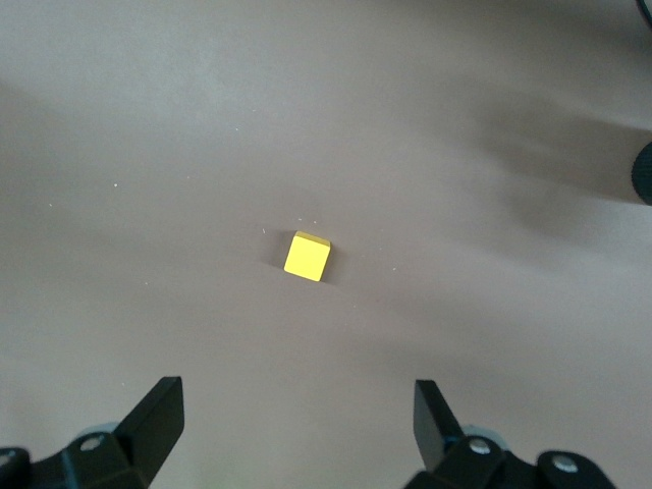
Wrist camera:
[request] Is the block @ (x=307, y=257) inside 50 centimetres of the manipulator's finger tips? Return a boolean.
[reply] True
